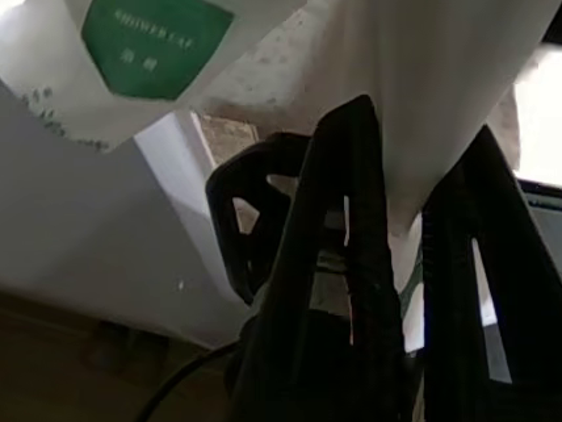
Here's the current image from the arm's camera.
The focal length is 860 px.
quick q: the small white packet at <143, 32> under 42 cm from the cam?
yes
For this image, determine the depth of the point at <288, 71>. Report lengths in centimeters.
24.2 cm
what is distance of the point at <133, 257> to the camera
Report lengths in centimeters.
124.6 cm
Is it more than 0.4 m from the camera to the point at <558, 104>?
no
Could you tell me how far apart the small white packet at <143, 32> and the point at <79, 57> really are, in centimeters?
2.1 cm
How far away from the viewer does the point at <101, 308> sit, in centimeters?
151.1 cm
